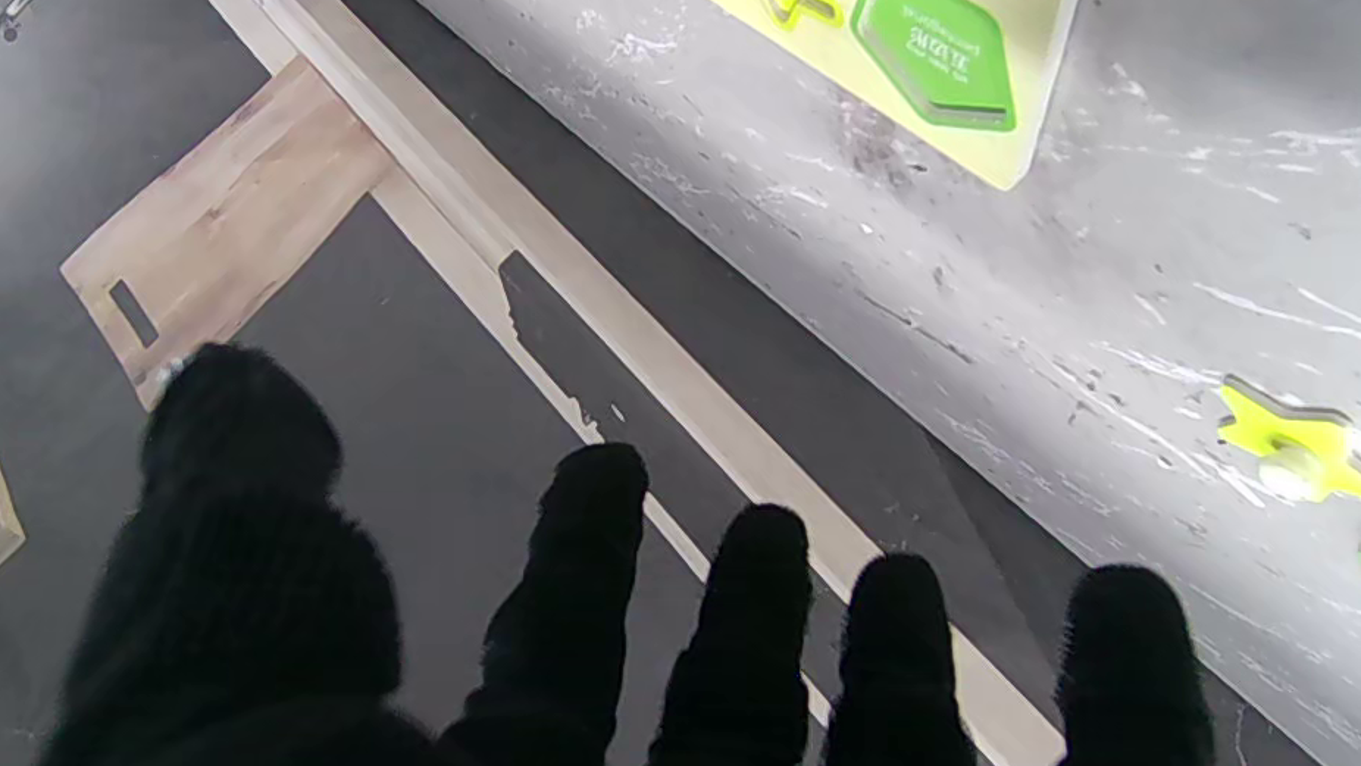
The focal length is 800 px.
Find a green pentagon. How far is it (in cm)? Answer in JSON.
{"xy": [931, 41], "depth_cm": 18.2}
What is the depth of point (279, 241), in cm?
61.7
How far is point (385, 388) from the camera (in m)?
0.569
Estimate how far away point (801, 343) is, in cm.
47.1
